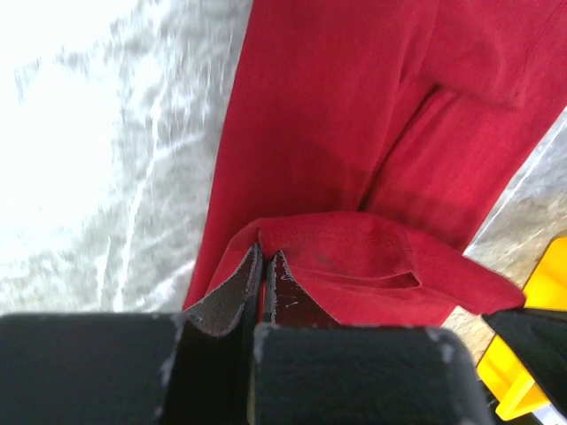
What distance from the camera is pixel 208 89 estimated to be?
0.178m

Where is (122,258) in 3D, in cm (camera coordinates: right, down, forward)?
(-9.7, 2.7, 21.0)

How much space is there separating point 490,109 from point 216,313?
242 mm

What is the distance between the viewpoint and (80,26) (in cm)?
14.7

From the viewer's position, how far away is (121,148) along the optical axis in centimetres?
17.8

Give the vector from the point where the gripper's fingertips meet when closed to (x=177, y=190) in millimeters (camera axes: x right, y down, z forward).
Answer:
(-54, -31, 50)

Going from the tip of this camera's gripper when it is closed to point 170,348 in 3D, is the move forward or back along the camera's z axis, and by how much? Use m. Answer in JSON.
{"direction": "back", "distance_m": 0.115}

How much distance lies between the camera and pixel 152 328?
0.033 m

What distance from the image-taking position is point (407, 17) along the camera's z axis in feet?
0.571

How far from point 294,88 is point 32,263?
17.5 centimetres

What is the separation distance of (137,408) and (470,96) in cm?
25.1

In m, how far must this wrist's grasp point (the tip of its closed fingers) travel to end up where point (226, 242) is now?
0.072

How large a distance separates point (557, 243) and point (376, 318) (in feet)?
0.783

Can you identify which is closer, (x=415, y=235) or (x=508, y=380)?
(x=415, y=235)

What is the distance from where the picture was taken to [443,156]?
24.4cm

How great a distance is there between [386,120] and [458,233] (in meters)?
0.143

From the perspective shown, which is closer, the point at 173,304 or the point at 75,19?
the point at 75,19

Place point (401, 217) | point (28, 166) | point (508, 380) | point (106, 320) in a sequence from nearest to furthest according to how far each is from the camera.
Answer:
point (106, 320) < point (28, 166) < point (401, 217) < point (508, 380)

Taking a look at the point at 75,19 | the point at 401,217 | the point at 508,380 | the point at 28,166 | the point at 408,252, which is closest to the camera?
the point at 75,19

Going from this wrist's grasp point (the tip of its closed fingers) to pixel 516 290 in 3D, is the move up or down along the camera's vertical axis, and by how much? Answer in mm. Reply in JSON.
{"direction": "down", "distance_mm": 39}

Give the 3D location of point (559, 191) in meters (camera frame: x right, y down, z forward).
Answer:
(0.265, -0.022, 0.328)

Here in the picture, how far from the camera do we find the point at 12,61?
146 mm

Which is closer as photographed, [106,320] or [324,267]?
[106,320]

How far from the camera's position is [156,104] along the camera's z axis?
17.3cm

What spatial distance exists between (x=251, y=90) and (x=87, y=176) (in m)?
0.096

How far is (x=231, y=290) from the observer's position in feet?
0.312

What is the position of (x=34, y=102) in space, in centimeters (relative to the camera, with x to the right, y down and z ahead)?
(-11.2, -5.1, 15.5)
